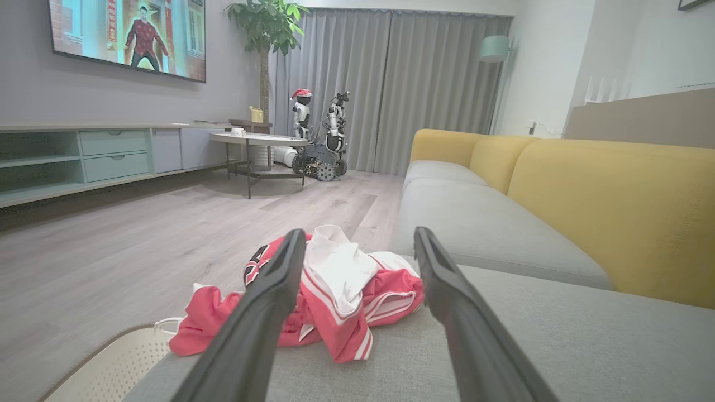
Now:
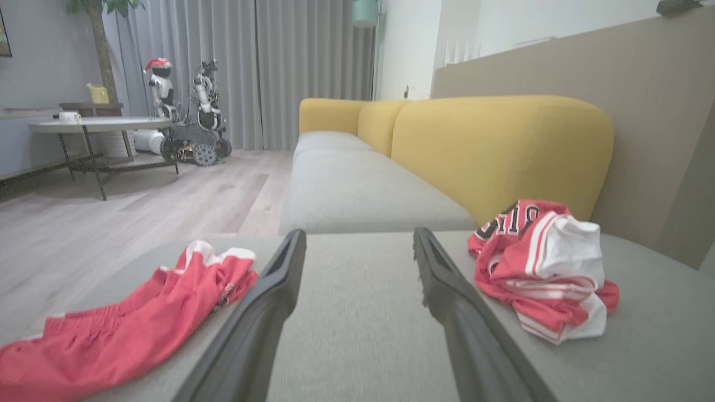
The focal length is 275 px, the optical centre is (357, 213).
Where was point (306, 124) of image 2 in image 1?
[418, 152]
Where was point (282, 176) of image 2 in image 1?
[389, 199]
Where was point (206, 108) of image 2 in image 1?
[334, 132]
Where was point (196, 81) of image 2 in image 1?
[330, 110]
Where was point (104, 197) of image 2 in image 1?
[249, 196]
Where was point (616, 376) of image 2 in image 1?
out of view
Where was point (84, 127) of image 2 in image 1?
[247, 140]
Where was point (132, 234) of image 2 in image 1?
[266, 229]
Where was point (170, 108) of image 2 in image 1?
[304, 130]
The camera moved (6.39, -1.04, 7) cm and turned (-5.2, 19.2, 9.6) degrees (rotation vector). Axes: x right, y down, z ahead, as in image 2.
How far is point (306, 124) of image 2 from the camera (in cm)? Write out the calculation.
Match in image 1: (418, 152)
Lens distortion: small
Without the rotation = (418, 152) rotated by (5.2, -19.2, -9.6) degrees = (312, 124)
Shift in x = 312 - 306 = 6 px, too small to triangulate
Depth by eye ≈ 280.8 cm
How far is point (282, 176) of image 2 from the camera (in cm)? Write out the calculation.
Match in image 1: (389, 199)
Lens distortion: small
Without the rotation = (389, 199) rotated by (5.2, -19.2, -9.6) degrees = (291, 176)
Shift in x = 291 - 282 = 9 px, too small to triangulate
Depth by eye ≈ 241.0 cm
